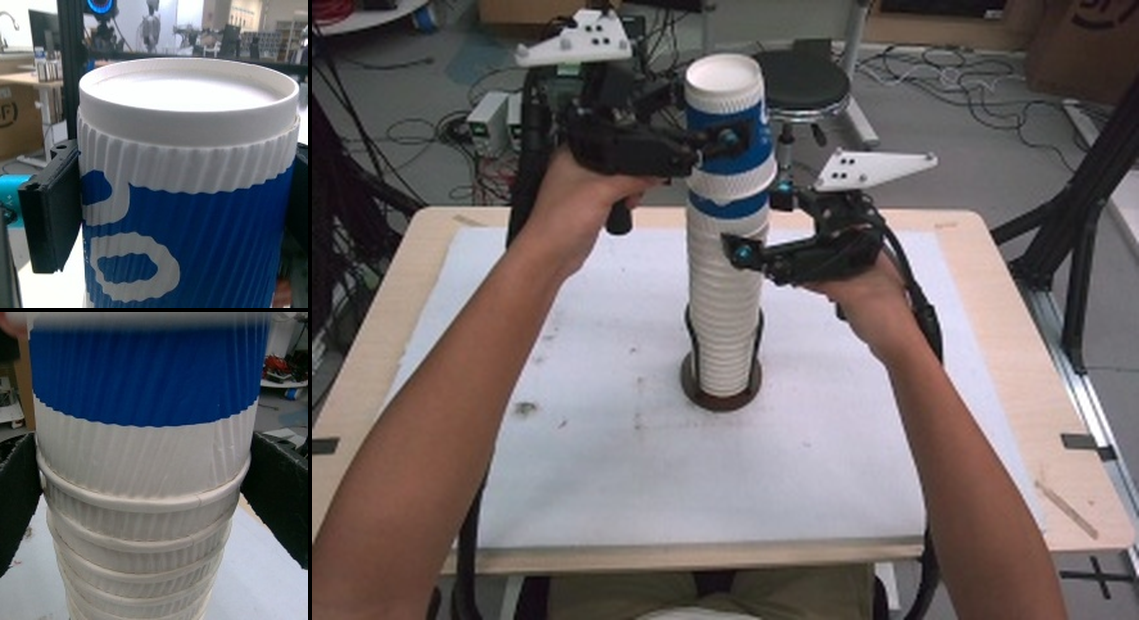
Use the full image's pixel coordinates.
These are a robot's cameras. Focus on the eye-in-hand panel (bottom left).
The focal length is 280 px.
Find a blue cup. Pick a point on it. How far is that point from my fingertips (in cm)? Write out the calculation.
Where the fingertips would meet: at (141, 481), depth ≈ 11.2 cm
Blue cup: at (145, 375), depth ≈ 6.1 cm
Forward = object depth − fingertip depth = 6.1 − 11.2 = -5.1 cm
Right of the fingertips ≈ -0.3 cm
Down from the fingertips ≈ -2.6 cm
Straight-line distance = √(forward² + right² + down²) = √((-5.1)² + (-0.3)² + (-2.6)²) = 5.7 cm
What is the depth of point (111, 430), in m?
0.067
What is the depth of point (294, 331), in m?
2.872
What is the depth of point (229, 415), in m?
0.069
